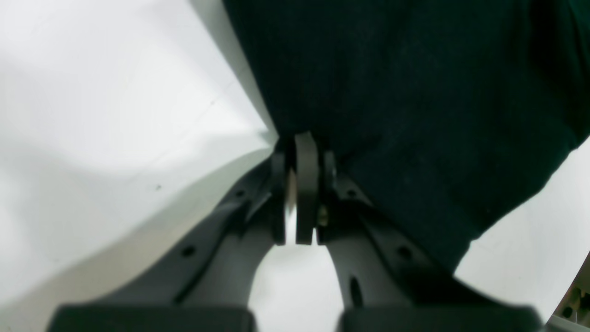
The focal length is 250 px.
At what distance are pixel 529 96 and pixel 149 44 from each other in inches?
8.47

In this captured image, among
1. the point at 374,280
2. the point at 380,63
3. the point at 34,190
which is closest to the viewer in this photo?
the point at 374,280

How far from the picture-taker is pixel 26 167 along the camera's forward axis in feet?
0.277

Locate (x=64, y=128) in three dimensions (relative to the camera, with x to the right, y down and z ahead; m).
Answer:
(-0.083, -0.014, 0.087)

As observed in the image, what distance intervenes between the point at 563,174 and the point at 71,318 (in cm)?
27.8

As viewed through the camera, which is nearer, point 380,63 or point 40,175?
point 40,175

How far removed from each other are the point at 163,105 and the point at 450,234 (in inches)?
6.51

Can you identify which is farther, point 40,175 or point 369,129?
point 369,129

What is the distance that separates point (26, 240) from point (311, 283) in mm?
115

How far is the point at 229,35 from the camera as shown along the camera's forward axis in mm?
100

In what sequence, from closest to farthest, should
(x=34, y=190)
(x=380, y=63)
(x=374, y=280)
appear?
(x=374, y=280) → (x=34, y=190) → (x=380, y=63)

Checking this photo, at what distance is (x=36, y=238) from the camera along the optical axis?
88mm

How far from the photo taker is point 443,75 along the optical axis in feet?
0.446

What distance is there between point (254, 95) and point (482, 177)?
0.144 metres

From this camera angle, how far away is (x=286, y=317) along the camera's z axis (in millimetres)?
125

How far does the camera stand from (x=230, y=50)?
101mm

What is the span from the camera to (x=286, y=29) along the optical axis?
102 mm

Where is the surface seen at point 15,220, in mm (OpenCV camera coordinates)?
(-99, 18, 85)

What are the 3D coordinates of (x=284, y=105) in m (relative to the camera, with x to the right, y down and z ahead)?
(-0.007, -0.027, 0.109)

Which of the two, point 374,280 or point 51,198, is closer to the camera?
point 374,280

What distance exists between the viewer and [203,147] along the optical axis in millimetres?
103

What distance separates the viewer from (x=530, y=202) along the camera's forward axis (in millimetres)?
179

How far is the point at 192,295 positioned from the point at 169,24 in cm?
9.4
